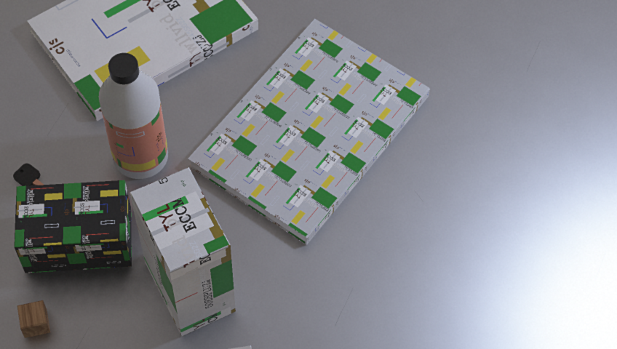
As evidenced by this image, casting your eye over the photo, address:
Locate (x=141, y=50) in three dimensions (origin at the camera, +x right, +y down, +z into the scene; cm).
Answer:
(-19.5, -14.5, 146.8)

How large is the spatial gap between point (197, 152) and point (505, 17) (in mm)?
417

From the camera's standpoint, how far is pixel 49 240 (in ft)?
4.26

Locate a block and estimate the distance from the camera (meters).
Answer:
[33,318], 1.295 meters

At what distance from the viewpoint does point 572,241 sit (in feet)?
4.53

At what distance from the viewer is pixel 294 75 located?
1459mm

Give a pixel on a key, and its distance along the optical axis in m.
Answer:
(27, 175), 1.404 m

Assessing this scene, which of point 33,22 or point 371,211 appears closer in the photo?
point 371,211

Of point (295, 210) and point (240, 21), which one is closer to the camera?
point (295, 210)

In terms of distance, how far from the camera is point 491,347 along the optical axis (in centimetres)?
131.8

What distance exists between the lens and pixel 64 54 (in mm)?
1463

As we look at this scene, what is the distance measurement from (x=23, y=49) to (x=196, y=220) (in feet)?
1.36

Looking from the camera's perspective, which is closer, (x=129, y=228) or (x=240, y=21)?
(x=129, y=228)

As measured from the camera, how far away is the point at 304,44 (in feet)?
4.86

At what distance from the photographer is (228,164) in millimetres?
1399

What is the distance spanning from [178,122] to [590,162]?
0.47 metres

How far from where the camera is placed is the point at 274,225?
1383 millimetres

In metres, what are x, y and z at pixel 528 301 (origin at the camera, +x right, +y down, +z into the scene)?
(0.235, 0.136, 1.345)

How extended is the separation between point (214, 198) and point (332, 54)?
0.23 metres
